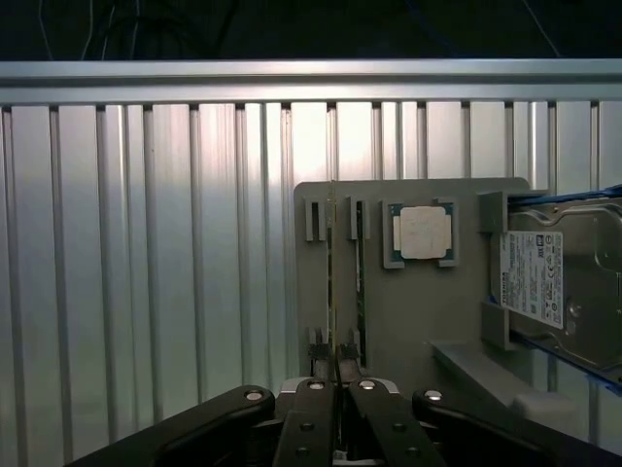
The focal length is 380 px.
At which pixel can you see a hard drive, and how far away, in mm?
(545, 282), 253 mm

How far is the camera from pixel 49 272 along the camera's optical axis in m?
0.33

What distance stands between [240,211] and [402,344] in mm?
183

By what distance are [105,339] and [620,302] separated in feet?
1.22

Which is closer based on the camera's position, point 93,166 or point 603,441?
point 93,166

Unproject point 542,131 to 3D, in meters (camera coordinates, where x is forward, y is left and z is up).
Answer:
(0.342, -0.210, 0.096)

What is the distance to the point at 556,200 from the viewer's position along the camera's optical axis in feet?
0.82

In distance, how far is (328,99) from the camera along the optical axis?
33.5 cm

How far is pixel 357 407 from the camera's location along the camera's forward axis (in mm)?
95

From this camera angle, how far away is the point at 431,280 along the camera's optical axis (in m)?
0.33

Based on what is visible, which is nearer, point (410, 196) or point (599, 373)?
point (599, 373)

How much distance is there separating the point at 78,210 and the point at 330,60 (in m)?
0.26

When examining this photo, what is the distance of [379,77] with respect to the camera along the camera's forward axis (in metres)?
0.34

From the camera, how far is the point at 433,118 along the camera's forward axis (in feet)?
1.11

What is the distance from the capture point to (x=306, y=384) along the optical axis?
110 mm

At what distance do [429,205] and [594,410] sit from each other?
0.25 meters

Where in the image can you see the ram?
[332,253]

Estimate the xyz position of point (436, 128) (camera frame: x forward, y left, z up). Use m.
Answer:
(0.338, -0.112, 0.097)

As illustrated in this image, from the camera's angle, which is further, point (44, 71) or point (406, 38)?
point (406, 38)
